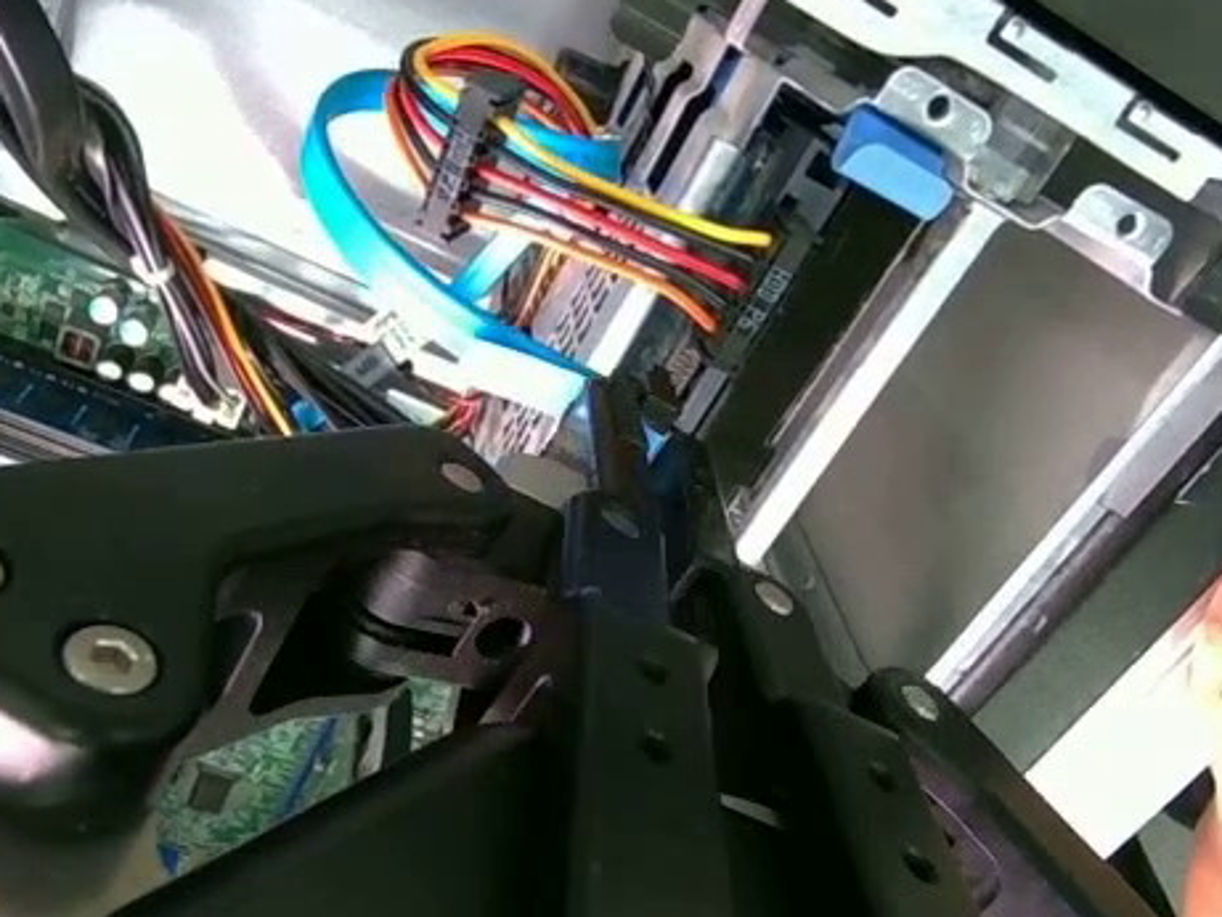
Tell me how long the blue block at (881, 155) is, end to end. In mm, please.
18 millimetres

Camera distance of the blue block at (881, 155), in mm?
144 millimetres

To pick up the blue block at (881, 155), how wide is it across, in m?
0.010 metres

